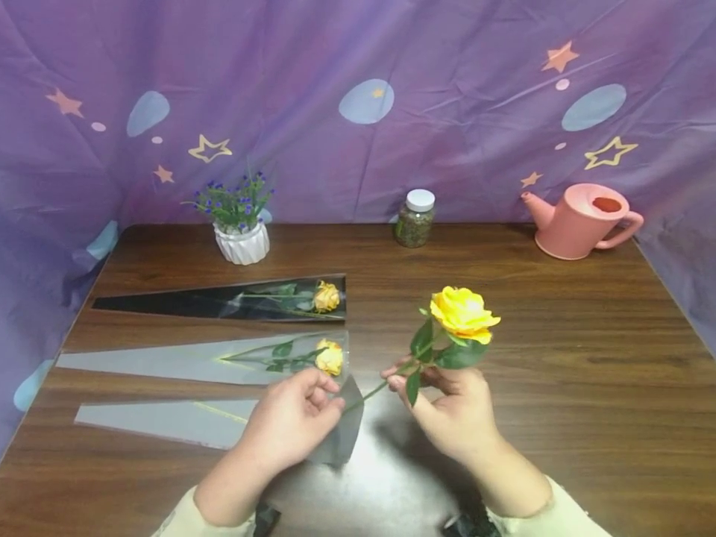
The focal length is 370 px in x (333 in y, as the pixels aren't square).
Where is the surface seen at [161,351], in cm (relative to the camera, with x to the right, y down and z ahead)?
(-30.2, 14.2, 54.0)

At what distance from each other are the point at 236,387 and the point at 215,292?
0.620 feet

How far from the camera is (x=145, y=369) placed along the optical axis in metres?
0.521

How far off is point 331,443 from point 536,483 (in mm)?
228

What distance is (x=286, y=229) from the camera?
736mm

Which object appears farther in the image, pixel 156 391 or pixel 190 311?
pixel 190 311

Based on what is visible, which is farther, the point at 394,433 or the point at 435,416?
the point at 394,433

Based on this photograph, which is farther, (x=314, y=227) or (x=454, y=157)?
(x=314, y=227)

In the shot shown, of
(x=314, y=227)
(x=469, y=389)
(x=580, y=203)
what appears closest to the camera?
(x=469, y=389)

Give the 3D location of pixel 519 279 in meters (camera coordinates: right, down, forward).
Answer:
(0.281, 0.021, 0.667)

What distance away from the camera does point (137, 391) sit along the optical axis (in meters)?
0.503

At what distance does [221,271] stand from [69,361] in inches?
10.87

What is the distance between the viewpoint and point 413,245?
694 mm

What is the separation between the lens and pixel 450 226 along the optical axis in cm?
73.6

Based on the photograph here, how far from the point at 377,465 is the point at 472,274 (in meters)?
0.379

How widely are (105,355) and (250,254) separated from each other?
0.286 metres

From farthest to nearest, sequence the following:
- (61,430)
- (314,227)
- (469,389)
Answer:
(314,227)
(61,430)
(469,389)

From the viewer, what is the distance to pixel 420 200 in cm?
63.6

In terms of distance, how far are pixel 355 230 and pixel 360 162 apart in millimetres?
185

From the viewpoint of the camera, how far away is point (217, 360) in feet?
1.749

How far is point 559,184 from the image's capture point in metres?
0.662

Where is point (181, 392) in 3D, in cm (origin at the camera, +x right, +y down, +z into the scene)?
(-25.3, 19.8, 50.4)

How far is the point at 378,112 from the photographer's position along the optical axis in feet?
1.624
